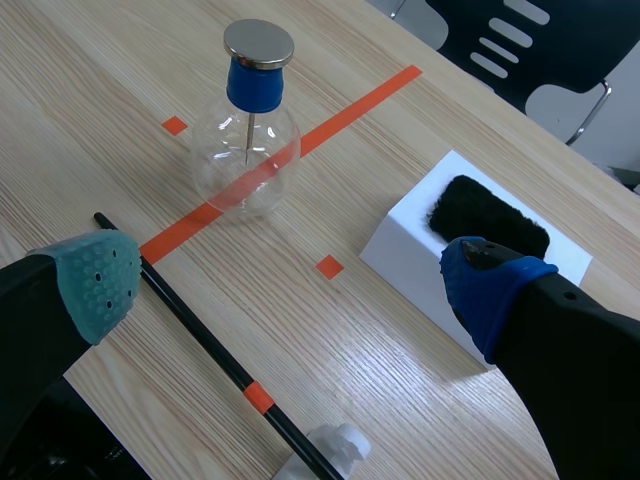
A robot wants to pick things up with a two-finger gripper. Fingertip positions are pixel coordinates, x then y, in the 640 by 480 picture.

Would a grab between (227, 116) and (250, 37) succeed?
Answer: Yes

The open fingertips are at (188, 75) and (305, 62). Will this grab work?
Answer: Yes

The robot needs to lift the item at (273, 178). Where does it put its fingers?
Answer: [[196, 75], [311, 89]]

